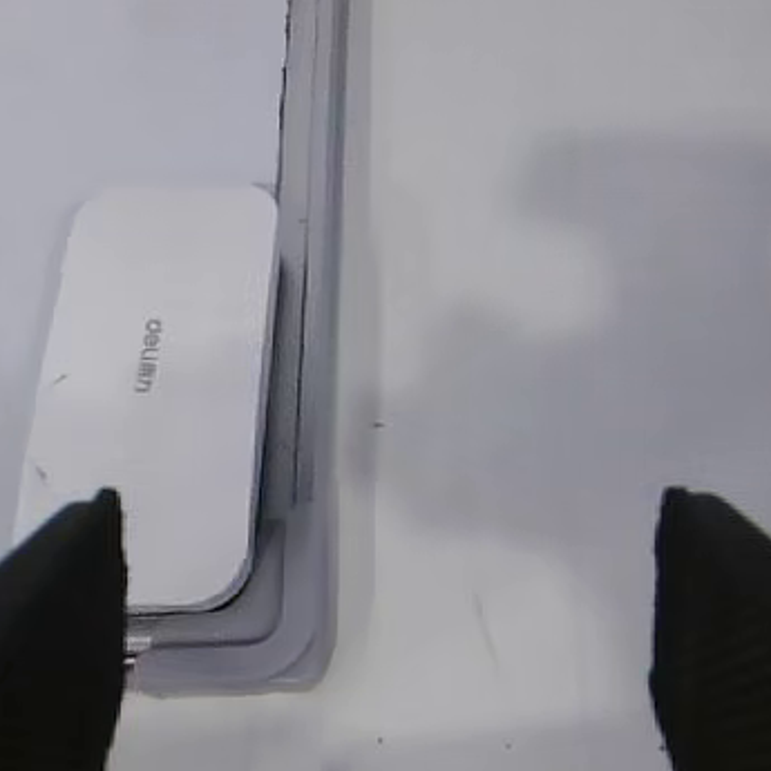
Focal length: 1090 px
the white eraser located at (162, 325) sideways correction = left by 5.9 cm
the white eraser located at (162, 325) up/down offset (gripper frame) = down by 5.1 cm
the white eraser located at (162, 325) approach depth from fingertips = 18.5 cm
